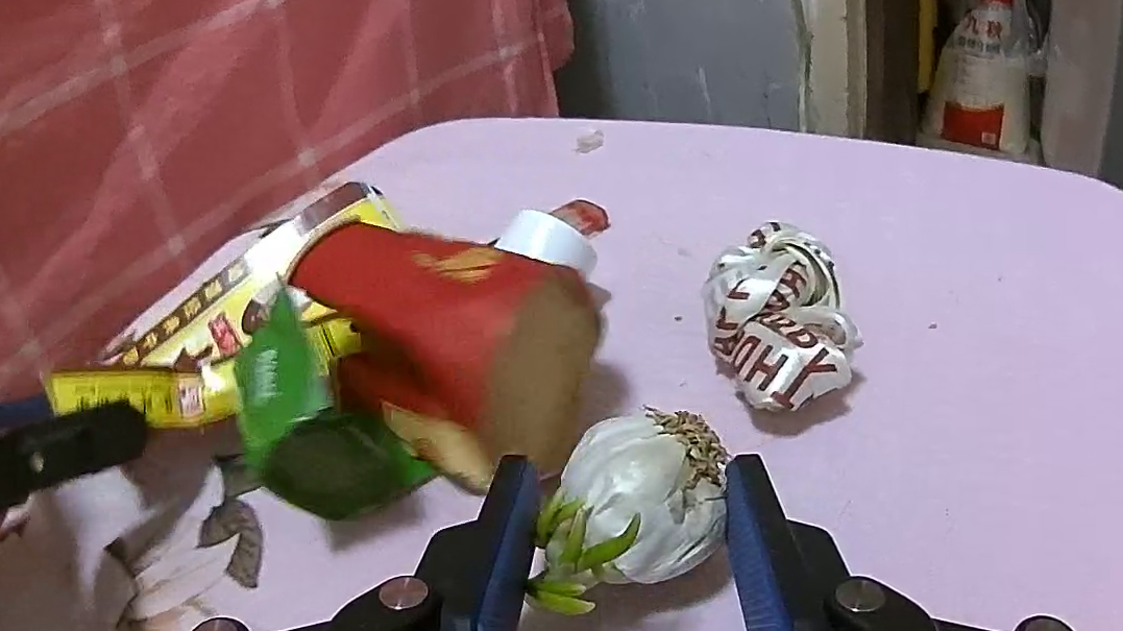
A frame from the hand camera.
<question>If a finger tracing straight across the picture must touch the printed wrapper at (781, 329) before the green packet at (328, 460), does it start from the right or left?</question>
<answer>right</answer>
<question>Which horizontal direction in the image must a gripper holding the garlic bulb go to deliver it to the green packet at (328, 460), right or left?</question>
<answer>left</answer>
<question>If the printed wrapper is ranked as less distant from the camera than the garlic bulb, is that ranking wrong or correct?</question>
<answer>wrong</answer>
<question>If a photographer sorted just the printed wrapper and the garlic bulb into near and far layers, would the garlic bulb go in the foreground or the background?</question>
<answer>the foreground</answer>
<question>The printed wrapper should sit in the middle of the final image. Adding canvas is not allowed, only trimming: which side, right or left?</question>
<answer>left</answer>
